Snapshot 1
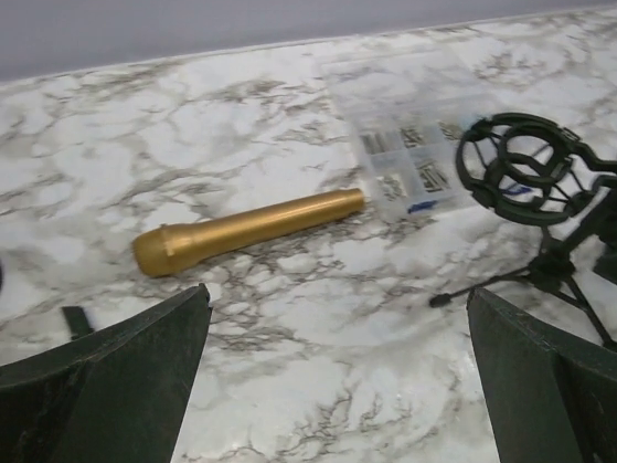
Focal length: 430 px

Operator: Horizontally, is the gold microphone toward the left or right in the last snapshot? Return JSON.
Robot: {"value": "left"}
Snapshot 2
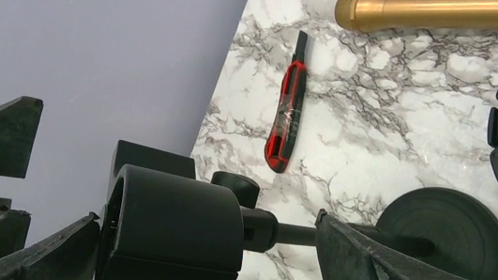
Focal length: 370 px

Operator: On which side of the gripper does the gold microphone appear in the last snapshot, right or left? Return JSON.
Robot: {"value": "right"}
